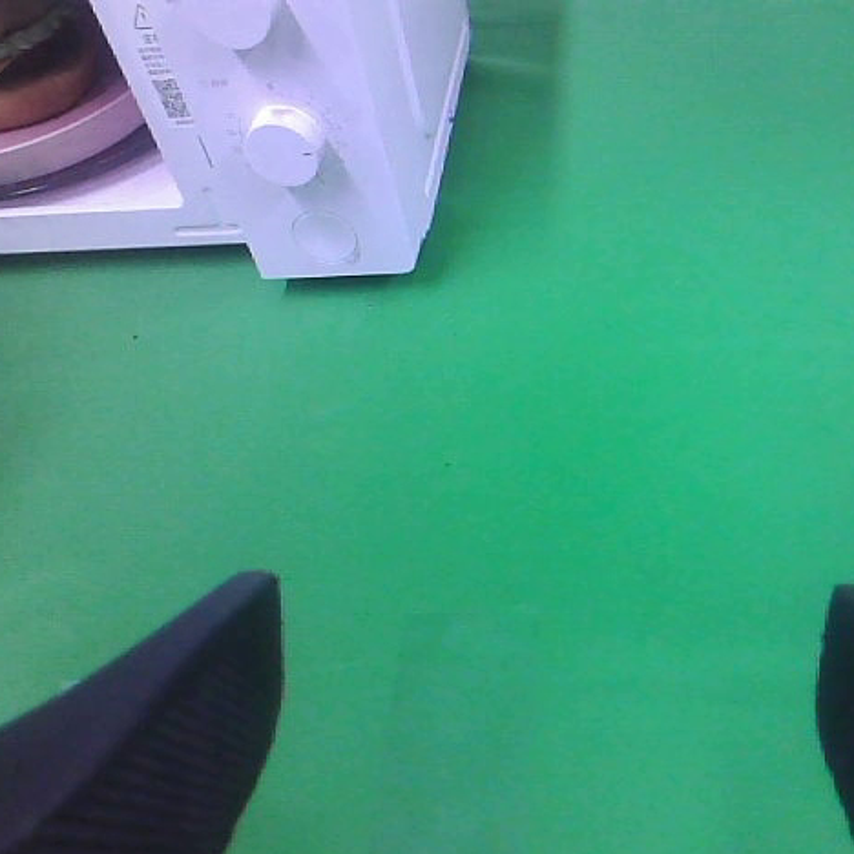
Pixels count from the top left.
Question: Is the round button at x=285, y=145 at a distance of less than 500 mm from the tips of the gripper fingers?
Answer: Yes

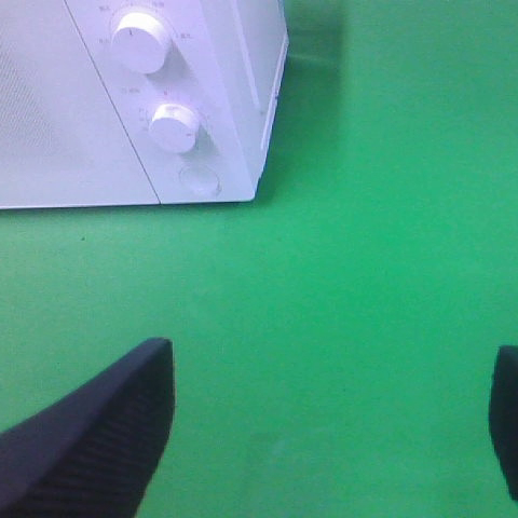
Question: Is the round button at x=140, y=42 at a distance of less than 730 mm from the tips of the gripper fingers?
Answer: Yes

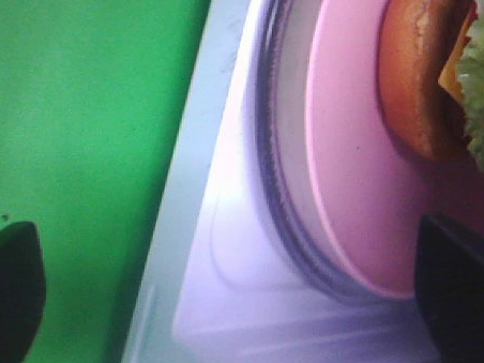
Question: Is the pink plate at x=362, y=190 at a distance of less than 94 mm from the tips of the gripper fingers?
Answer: No

